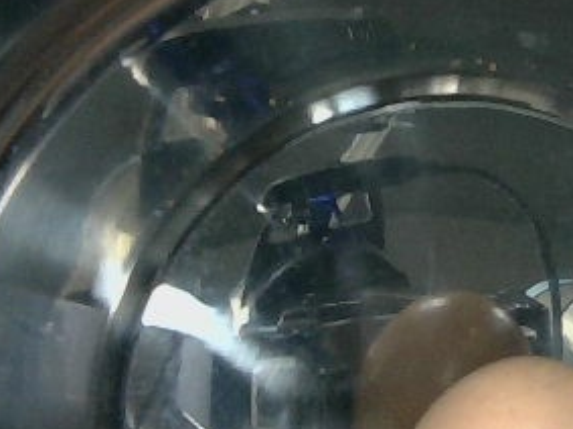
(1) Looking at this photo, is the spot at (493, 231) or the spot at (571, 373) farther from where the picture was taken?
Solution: the spot at (493, 231)
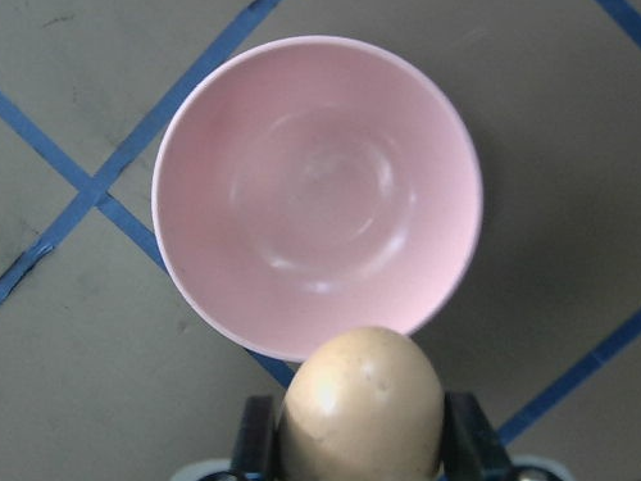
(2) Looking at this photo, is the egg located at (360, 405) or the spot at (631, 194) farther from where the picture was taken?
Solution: the spot at (631, 194)
